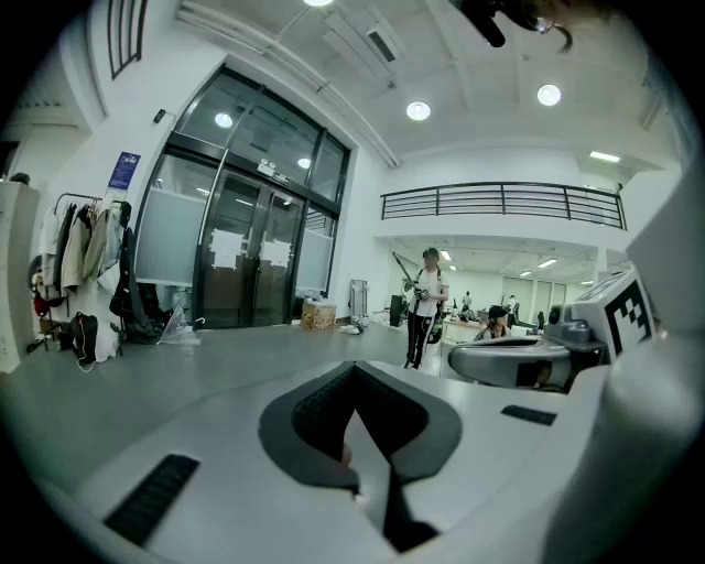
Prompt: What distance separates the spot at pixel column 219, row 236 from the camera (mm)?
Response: 1936 mm

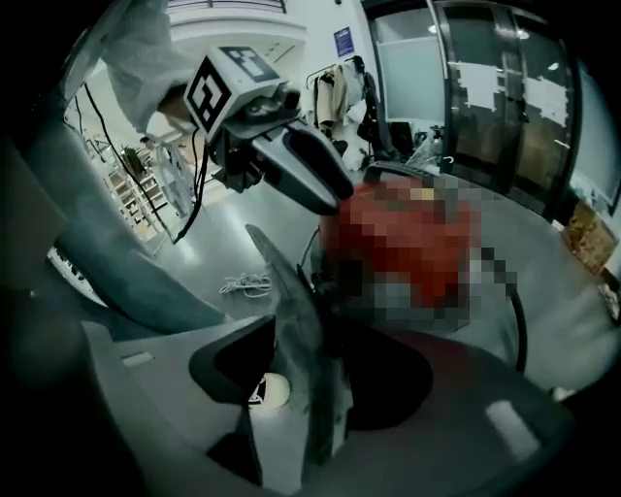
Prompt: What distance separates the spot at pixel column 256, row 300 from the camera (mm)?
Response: 531 mm

